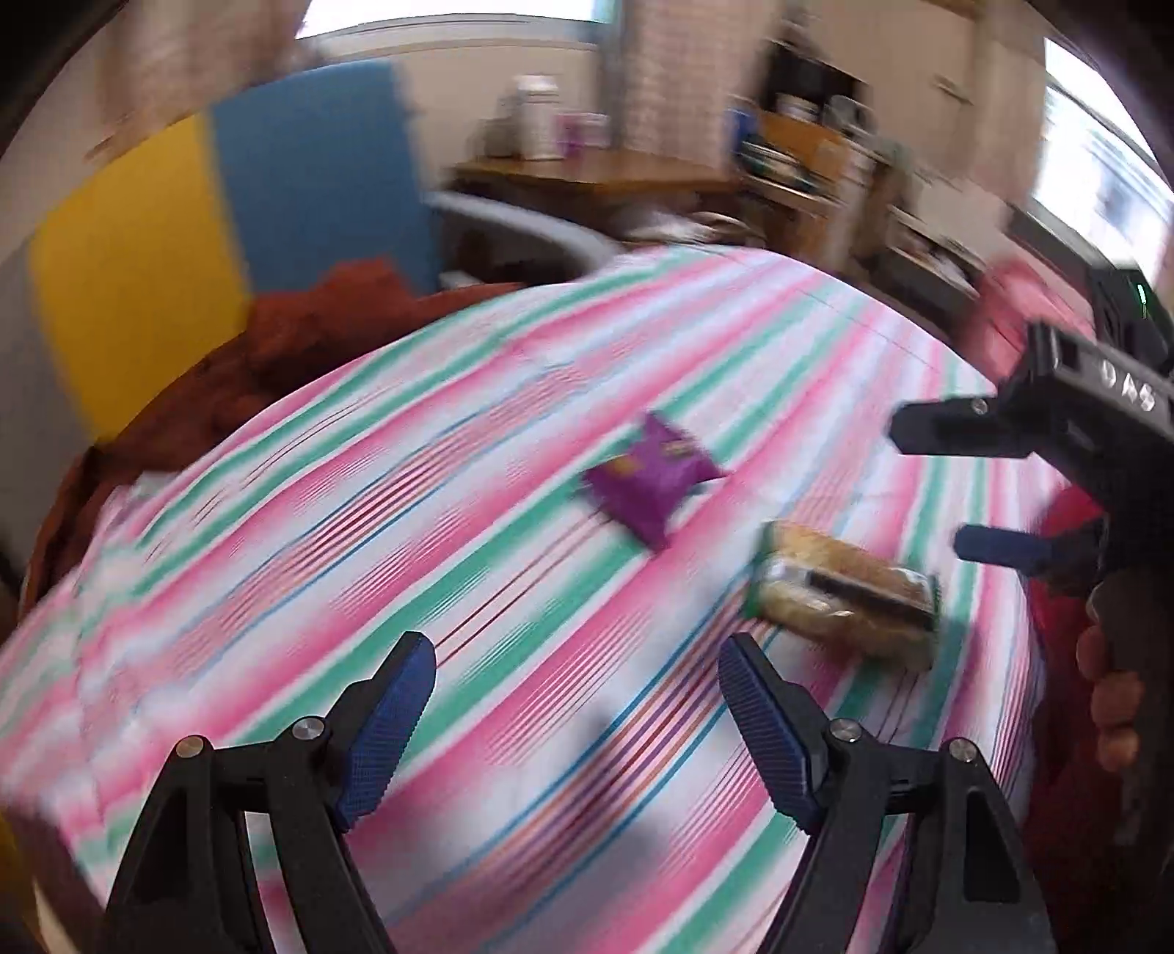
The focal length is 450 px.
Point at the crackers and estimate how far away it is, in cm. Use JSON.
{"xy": [844, 594], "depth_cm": 17.8}
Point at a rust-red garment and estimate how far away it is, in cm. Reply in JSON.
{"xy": [293, 344], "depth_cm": 33.3}
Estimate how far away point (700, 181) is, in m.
0.76
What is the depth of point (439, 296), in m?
0.34
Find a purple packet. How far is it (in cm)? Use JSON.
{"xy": [650, 476], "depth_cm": 21.1}
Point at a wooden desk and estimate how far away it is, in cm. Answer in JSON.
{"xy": [602, 170], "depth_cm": 73.3}
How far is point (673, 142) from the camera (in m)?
1.02
